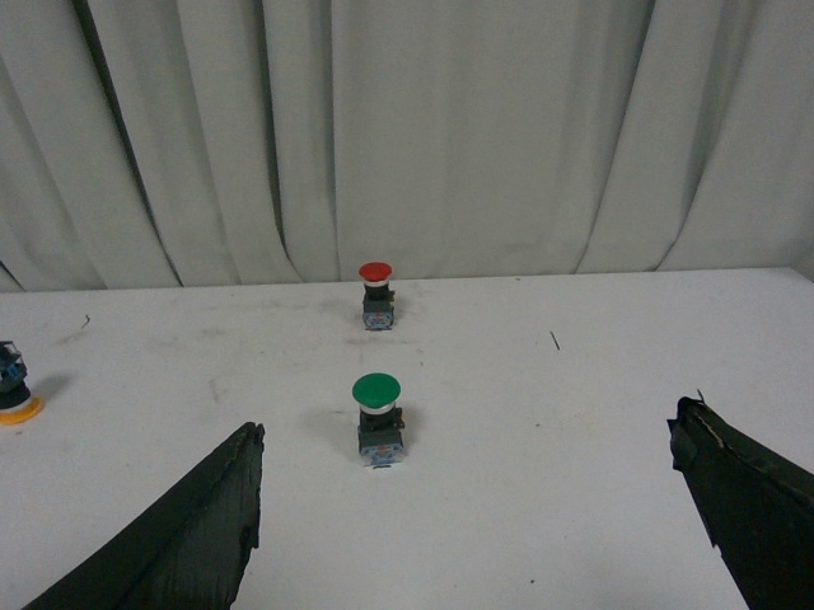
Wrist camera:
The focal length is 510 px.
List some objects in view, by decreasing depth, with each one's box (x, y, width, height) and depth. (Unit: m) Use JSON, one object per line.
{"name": "red push button", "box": [359, 262, 33, 20], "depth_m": 0.581}
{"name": "green push button", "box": [352, 372, 49, 40], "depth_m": 0.404}

